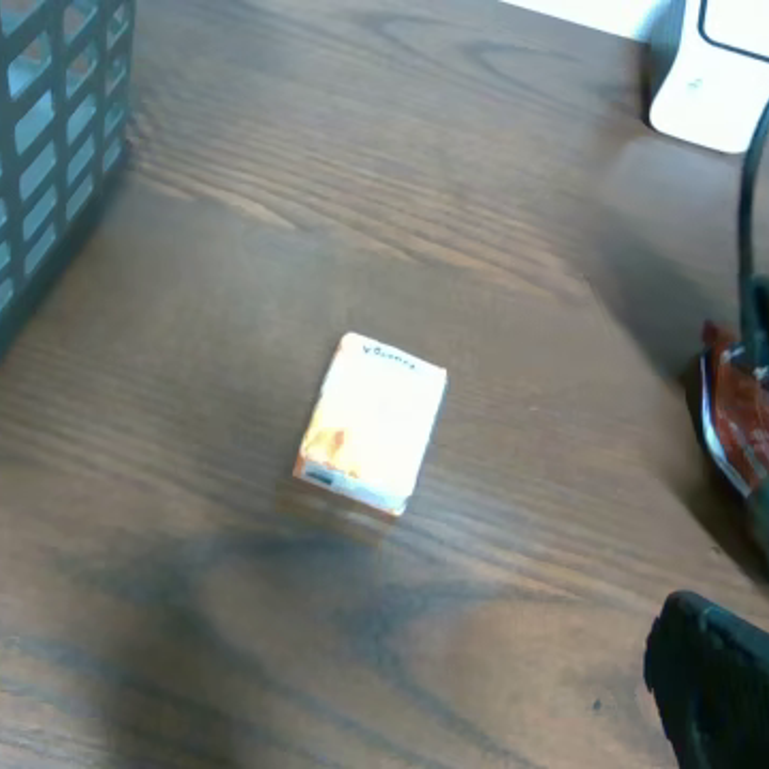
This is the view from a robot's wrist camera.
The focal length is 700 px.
Prompt: What's the forward offset of the small box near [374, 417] from the fingertips along the tool axis?
Response: 203 mm

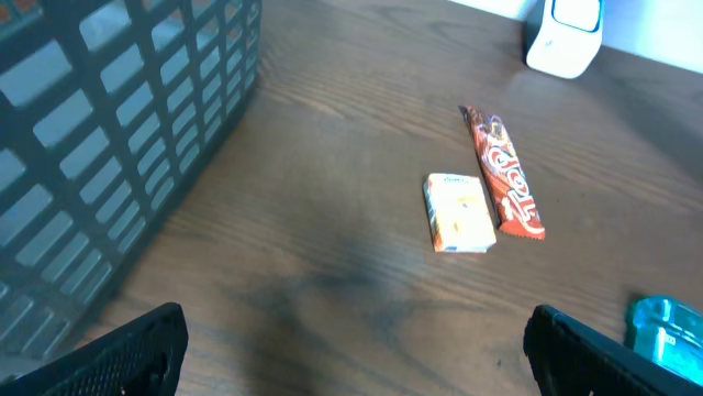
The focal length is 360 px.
Prompt: What's the forward offset of the red-brown snack packet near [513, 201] from the fingertips along the tool axis?
Response: 250 mm

